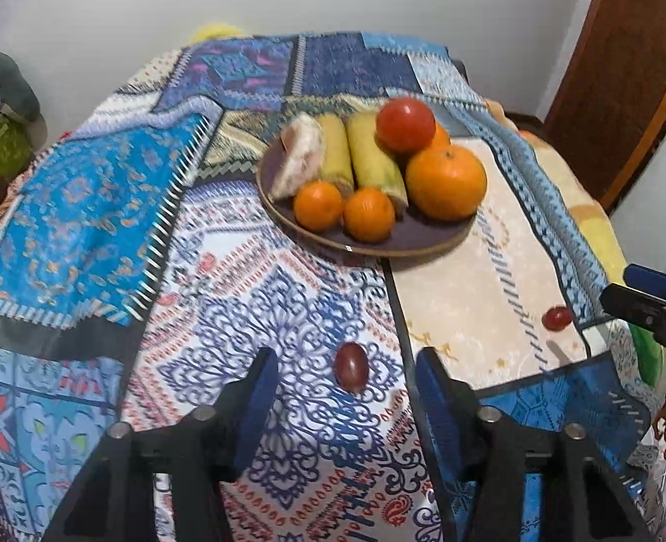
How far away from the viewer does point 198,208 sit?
23.7 cm

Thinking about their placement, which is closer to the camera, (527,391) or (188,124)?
(527,391)

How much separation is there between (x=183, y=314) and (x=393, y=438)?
152mm

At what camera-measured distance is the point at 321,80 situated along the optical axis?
420mm

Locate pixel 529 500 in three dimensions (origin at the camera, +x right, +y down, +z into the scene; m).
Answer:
(0.114, 0.135, 0.114)

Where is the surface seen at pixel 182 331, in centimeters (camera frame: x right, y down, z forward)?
(-9.8, 3.9, 18.0)

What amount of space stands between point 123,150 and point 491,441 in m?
0.360

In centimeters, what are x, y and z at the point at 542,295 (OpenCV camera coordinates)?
(17.7, 2.1, 21.6)

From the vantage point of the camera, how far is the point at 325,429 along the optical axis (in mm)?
147

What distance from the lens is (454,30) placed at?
1.105 metres

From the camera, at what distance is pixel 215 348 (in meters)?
0.174

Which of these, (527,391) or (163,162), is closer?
(527,391)

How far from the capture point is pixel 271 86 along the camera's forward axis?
0.395m

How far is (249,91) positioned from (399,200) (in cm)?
30.9

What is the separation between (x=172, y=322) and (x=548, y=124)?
2.428m

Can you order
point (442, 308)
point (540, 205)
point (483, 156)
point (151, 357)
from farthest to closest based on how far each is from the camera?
point (483, 156)
point (540, 205)
point (442, 308)
point (151, 357)

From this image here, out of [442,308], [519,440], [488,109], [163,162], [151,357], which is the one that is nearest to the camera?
[519,440]

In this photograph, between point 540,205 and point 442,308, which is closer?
point 442,308

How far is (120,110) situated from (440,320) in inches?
19.06

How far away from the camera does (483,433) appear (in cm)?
6.4

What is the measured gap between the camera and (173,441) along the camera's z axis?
0.062m

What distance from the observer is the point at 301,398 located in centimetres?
16.0

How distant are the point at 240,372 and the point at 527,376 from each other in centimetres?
18.6
